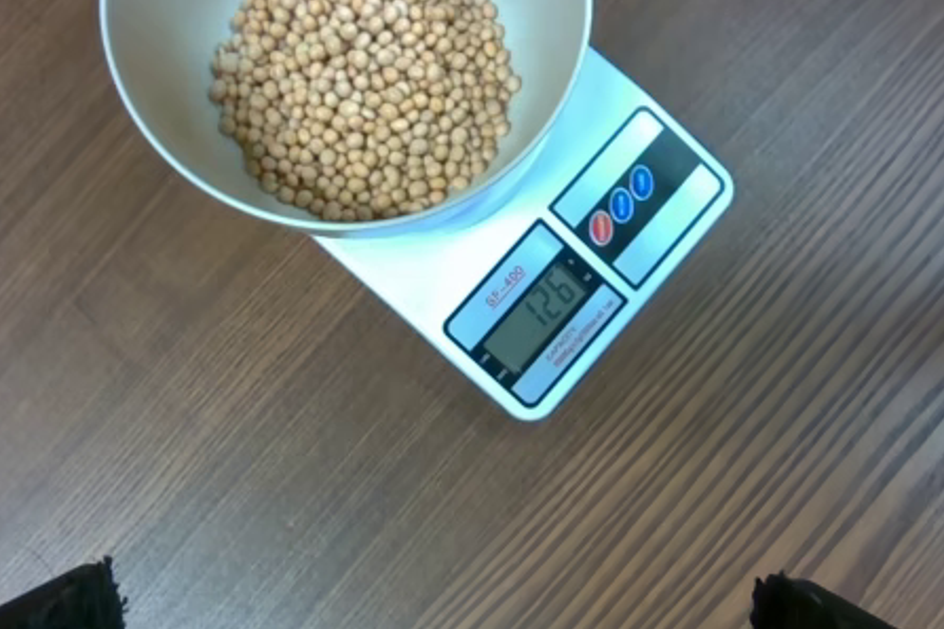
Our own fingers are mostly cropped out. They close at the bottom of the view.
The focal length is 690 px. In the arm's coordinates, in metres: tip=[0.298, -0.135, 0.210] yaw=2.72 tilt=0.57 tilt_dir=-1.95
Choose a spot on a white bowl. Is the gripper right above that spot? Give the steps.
White bowl: at (165, 17)
Spot straight below the gripper: (466, 493)
Error right in the picture ~ -0.111 m
Error up in the picture ~ 0.179 m
Picture right, in the arm's axes = (cos(yaw), sin(yaw)) = (cos(2.72), sin(2.72)) = (-0.912, 0.409)
Picture up, in the arm's axes = (-sin(yaw), cos(yaw)) = (-0.409, -0.912)
Move = error right * picture right + error up * picture up = -0.111 * (-0.912, 0.409) + 0.179 * (-0.409, -0.912) = (0.028, -0.209) m
Target = tip + move = (0.298, -0.135) + (0.028, -0.209) = (0.326, -0.344) m
Distance to move = sqrt(0.028**2 + (-0.209)**2) = 0.211 m
Lined up (within 0.02 m)? 0.211 >= 0.02, so no
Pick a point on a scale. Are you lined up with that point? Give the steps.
Scale: at (522, 286)
Spot straight below the gripper: (466, 493)
Error right in the picture ~ 0.025 m
Error up in the picture ~ 0.092 m
Picture right, in the arm's axes = (cos(yaw), sin(yaw)) = (cos(2.72), sin(2.72)) = (-0.912, 0.409)
Picture up, in the arm's axes = (-sin(yaw), cos(yaw)) = (-0.409, -0.912)
Move = error right * picture right + error up * picture up = 0.025 * (-0.912, 0.409) + 0.092 * (-0.409, -0.912) = (-0.060, -0.074) m
Target = tip + move = (0.298, -0.135) + (-0.060, -0.074) = (0.238, -0.209) m
Distance to move = sqrt((-0.060)**2 + (-0.074)**2) = 0.095 m
Lined up (within 0.02 m)? 0.095 >= 0.02, so no
